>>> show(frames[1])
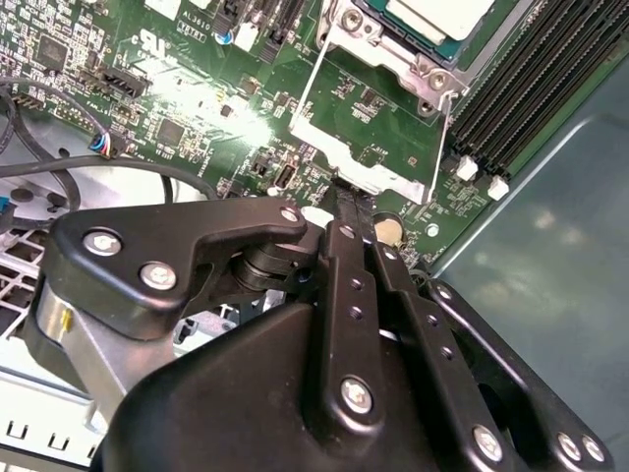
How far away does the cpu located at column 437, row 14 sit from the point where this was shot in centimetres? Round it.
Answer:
16 cm
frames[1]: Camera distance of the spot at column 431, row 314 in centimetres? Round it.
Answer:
10 cm
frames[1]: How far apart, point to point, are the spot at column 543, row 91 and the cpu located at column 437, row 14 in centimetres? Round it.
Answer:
6 cm
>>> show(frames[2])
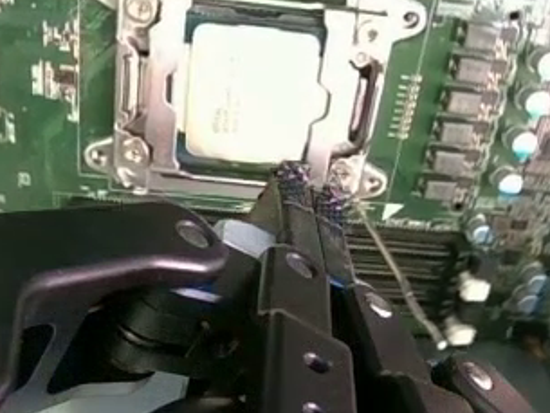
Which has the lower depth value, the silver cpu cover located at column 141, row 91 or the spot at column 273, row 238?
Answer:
The spot at column 273, row 238
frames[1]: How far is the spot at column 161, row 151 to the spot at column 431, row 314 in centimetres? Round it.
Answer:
16 cm
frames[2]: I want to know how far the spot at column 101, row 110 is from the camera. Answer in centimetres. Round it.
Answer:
23 cm
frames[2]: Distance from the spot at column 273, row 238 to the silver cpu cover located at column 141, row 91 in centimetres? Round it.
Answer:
10 cm
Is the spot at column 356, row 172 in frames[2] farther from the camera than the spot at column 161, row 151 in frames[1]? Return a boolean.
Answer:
True
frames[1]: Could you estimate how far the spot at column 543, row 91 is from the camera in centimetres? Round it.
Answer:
18 cm
